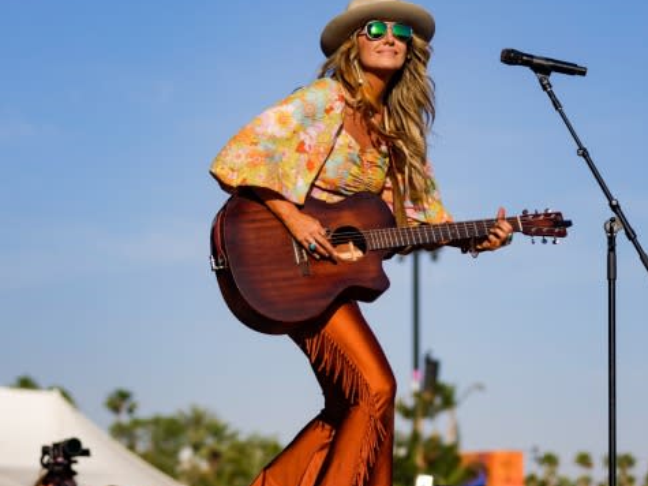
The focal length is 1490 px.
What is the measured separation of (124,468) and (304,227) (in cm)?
2136

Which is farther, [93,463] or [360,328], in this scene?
[93,463]

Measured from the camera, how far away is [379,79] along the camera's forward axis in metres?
6.38

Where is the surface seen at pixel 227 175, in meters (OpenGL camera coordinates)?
(-0.38, 0.27, -5.94)

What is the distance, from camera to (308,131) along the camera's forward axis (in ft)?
20.0

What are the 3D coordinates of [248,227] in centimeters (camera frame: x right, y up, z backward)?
(-30, 6, -590)

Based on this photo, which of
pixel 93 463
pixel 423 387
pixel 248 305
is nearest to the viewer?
pixel 248 305

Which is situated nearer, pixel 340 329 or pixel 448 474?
pixel 340 329

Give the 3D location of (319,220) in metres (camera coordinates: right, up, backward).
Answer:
(-0.02, 0.09, -5.94)

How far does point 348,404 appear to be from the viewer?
5.97m

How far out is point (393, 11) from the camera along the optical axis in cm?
631

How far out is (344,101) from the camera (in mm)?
6248

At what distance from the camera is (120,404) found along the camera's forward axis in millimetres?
78531

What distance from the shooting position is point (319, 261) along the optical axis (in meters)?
5.87

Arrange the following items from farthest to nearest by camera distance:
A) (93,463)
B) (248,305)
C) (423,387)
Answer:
(423,387) > (93,463) > (248,305)

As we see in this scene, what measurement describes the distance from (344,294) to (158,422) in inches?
2585

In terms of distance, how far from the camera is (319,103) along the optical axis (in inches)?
242

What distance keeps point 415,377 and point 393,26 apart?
2736cm

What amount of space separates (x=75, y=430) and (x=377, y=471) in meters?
22.2

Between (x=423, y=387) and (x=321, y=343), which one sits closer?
(x=321, y=343)

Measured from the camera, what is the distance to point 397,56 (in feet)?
20.7

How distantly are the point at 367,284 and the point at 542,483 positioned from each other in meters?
63.7

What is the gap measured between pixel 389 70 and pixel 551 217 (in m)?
0.94
